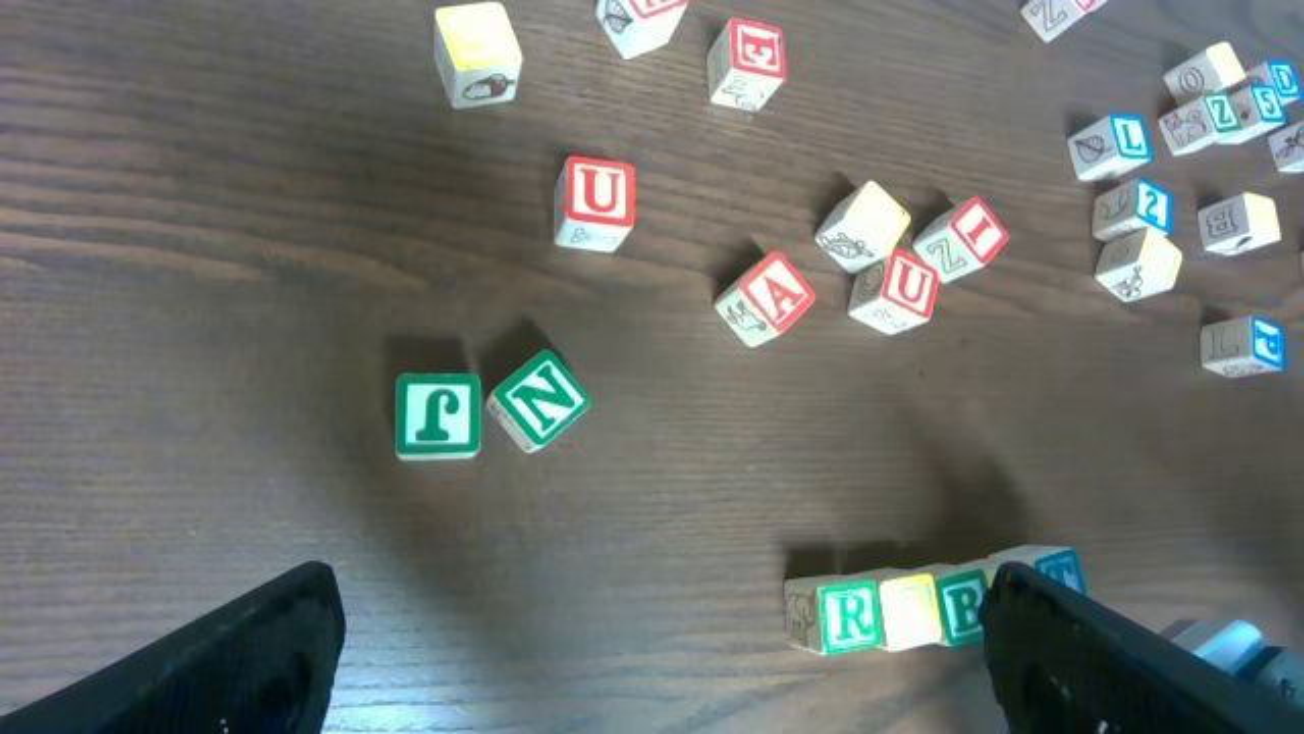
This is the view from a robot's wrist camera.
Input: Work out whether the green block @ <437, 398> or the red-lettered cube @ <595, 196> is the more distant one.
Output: the red-lettered cube
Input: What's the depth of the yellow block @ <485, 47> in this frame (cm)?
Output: 28.3 cm
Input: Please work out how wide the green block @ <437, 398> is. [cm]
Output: 3.0 cm
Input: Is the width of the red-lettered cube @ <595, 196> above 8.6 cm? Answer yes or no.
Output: no
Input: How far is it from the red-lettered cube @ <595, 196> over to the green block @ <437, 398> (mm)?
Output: 109 mm
